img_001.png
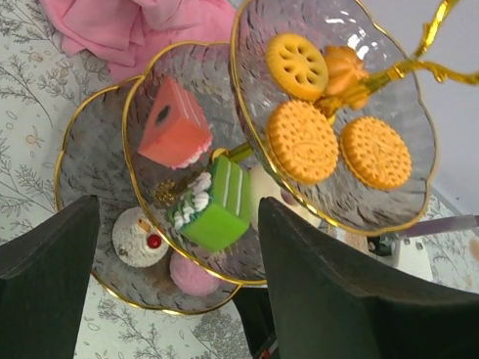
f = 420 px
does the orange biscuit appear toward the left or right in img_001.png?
Right
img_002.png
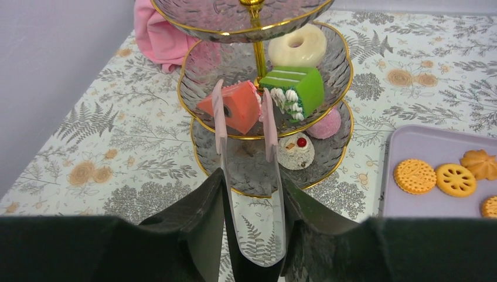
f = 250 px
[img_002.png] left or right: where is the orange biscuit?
Right
